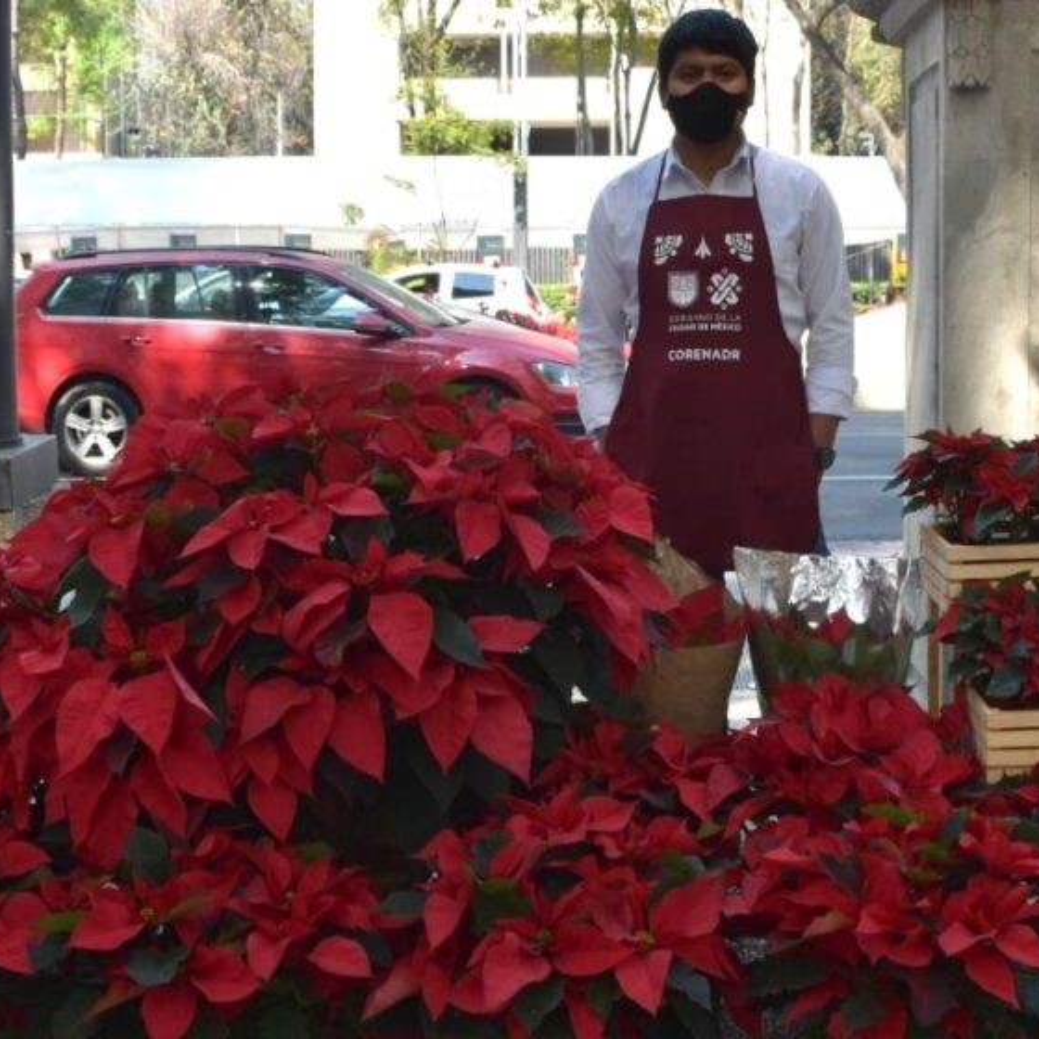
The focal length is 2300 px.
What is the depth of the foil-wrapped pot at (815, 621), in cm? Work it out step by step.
Opposite edges: (746, 631), (923, 631)
Physical size ≈ 31.8 cm
Size in the image = 923 - 746 = 177 px
Distance from the camera = focal length · physical size / size in the image = 2300 · 31.8 / 177 = 413.2 cm
